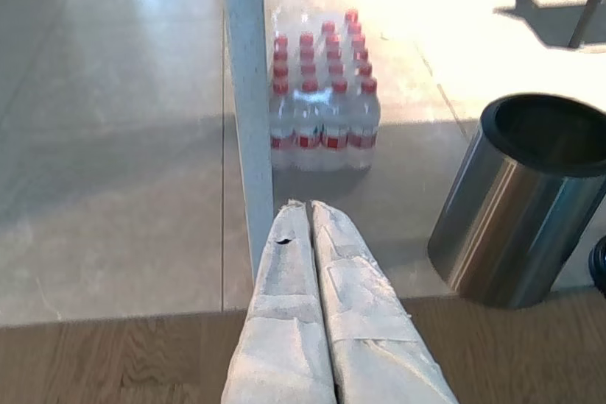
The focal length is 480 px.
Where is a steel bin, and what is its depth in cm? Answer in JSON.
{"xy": [520, 199], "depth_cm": 70.8}
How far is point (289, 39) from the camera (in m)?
1.141
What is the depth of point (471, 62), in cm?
145.2
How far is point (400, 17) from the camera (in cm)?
166.9
